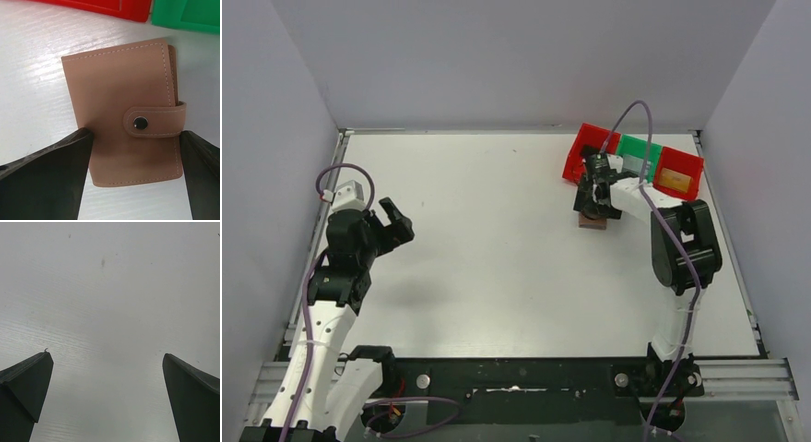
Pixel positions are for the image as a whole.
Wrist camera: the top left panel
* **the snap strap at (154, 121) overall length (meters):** 0.043
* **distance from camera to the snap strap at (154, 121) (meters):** 0.134
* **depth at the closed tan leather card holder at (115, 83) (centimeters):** 13.0
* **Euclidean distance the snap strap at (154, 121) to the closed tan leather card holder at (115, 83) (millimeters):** 36
